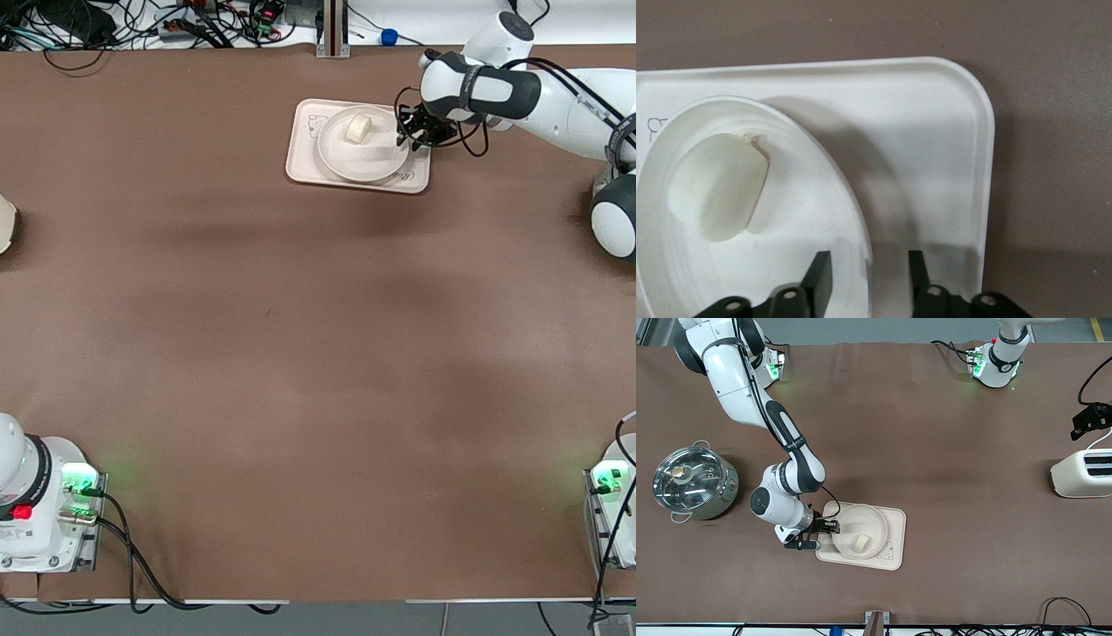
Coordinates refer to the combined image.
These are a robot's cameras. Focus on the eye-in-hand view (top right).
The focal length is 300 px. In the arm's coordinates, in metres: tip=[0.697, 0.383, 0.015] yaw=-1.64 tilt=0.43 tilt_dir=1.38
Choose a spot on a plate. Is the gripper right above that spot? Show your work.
Plate: at (808, 225)
Going straight down, the gripper lands at: (877, 259)
Offset right in the image ≈ -0.052 m
Offset up in the image ≈ 0.013 m
Image right, in the arm's axes = (cos(yaw), sin(yaw)) = (cos(-1.64), sin(-1.64)) = (-0.069, -0.998)
Image up, in the arm's axes = (-sin(yaw), cos(yaw)) = (0.998, -0.069)
Move = offset right · image right + offset up · image up = -0.052 · (-0.069, -0.998) + 0.013 · (0.998, -0.069) = (0.017, 0.051) m
New position = tip + move = (0.697, 0.383) + (0.017, 0.051) = (0.714, 0.434) m
Length of the move = √(0.017² + 0.051²) = 0.054 m
Lined up (within 0.02 m)? 0.054 ≥ 0.02, so no
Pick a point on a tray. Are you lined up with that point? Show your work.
Tray: at (925, 139)
Going straight down, the gripper lands at: (877, 259)
Offset right in the image ≈ 0.027 m
Offset up in the image ≈ 0.068 m
Image right, in the arm's axes = (cos(yaw), sin(yaw)) = (cos(-1.64), sin(-1.64)) = (-0.069, -0.998)
Image up, in the arm's axes = (-sin(yaw), cos(yaw)) = (0.998, -0.069)
Move = offset right · image right + offset up · image up = 0.027 · (-0.069, -0.998) + 0.068 · (0.998, -0.069) = (0.066, -0.032) m
New position = tip + move = (0.697, 0.383) + (0.066, -0.032) = (0.763, 0.351) m
Length of the move = √(0.066² + (-0.032)²) = 0.073 m
Lined up (within 0.02 m)? 0.073 ≥ 0.02, so no
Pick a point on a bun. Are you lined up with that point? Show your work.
Bun: at (718, 186)
Going straight down, the gripper lands at: (877, 259)
Offset right in the image ≈ -0.081 m
Offset up in the image ≈ 0.043 m
Image right, in the arm's axes = (cos(yaw), sin(yaw)) = (cos(-1.64), sin(-1.64)) = (-0.069, -0.998)
Image up, in the arm's axes = (-sin(yaw), cos(yaw)) = (0.998, -0.069)
Move = offset right · image right + offset up · image up = -0.081 · (-0.069, -0.998) + 0.043 · (0.998, -0.069) = (0.049, 0.078) m
New position = tip + move = (0.697, 0.383) + (0.049, 0.078) = (0.746, 0.461) m
Length of the move = √(0.049² + 0.078²) = 0.092 m
Lined up (within 0.02 m)? 0.092 ≥ 0.02, so no
